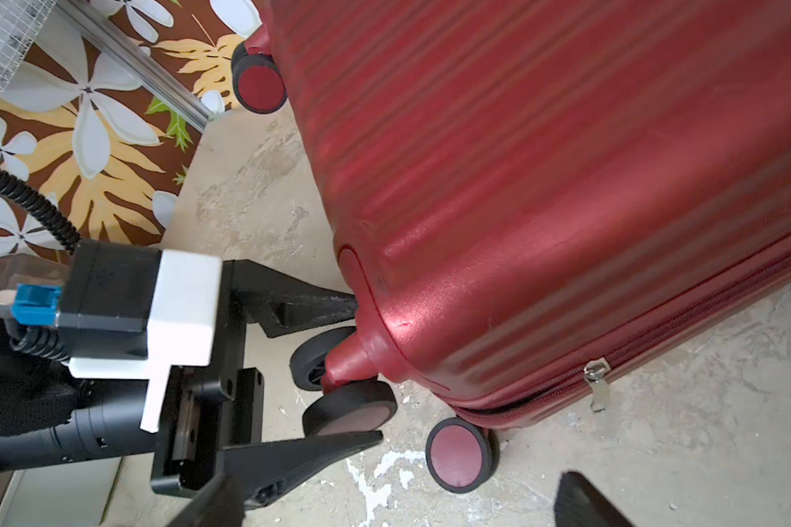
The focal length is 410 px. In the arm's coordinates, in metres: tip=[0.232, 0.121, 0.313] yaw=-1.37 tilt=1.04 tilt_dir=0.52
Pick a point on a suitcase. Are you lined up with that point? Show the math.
Suitcase: at (570, 124)
Going straight down, the gripper lands at: (571, 501)
Error right in the image ≈ 0.056 m
Error up in the image ≈ 0.130 m
Image right, in the arm's axes = (cos(yaw), sin(yaw)) = (cos(-1.37), sin(-1.37)) = (0.199, -0.980)
Image up, in the arm's axes = (-sin(yaw), cos(yaw)) = (0.980, 0.199)
Move = error right × image right + error up × image up = 0.056 × (0.199, -0.980) + 0.130 × (0.980, 0.199) = (0.139, -0.029) m
Target = tip + move = (0.232, 0.121) + (0.139, -0.029) = (0.371, 0.092) m
Distance to move = √(0.139² + (-0.029)²) = 0.142 m
Lined up (within 0.02 m)? 0.142 ≥ 0.02, so no
